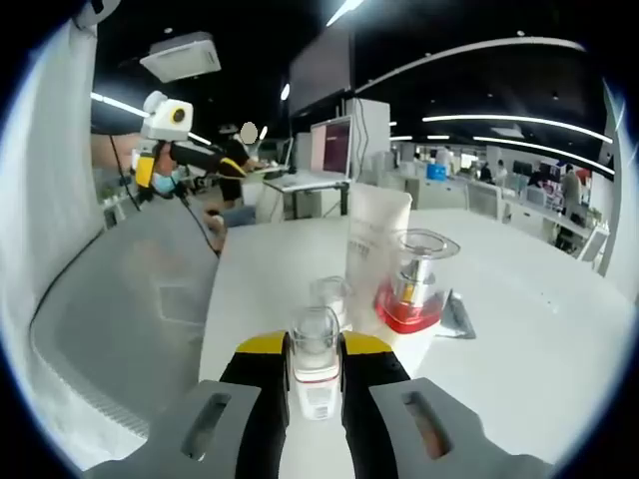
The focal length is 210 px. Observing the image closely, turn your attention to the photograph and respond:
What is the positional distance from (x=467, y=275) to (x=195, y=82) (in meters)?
4.46

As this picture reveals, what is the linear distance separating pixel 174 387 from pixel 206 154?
32.7 centimetres

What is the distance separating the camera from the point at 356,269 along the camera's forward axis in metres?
0.16

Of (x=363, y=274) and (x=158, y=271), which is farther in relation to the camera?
(x=158, y=271)

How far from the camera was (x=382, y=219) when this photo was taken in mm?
133

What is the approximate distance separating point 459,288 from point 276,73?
4061 millimetres

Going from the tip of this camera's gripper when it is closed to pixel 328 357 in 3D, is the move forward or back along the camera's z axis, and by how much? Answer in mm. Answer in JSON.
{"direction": "back", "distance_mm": 30}

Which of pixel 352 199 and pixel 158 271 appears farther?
pixel 158 271

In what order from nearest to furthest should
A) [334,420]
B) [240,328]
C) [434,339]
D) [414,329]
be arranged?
[414,329] < [334,420] < [434,339] < [240,328]

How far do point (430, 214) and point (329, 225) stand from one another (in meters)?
0.50

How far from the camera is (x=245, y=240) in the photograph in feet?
1.89

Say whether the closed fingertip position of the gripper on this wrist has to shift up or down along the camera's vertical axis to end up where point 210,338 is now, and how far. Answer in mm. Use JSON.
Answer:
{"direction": "down", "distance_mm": 75}

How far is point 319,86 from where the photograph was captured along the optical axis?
2.118ft

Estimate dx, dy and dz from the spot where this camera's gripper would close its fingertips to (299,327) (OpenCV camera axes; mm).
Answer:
(-21, -7, -18)

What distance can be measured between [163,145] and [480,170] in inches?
191.24

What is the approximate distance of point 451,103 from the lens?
313.2 centimetres

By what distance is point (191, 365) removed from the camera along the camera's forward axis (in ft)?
0.62

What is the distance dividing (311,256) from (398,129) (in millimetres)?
5476

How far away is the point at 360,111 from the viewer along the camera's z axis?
388.7cm

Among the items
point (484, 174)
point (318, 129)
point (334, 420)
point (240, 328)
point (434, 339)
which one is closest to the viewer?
point (334, 420)

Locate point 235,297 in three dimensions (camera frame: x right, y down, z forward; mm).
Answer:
(-136, 96, 328)

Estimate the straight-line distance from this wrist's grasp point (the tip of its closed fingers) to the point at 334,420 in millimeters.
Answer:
112

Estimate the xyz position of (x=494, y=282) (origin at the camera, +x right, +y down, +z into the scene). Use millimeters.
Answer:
(376, 90, 322)

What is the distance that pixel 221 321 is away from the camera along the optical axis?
26.9 cm

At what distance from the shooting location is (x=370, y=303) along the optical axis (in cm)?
13.2

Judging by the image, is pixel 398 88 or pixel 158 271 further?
pixel 398 88

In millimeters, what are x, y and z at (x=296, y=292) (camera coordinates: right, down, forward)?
(-34, 87, 345)
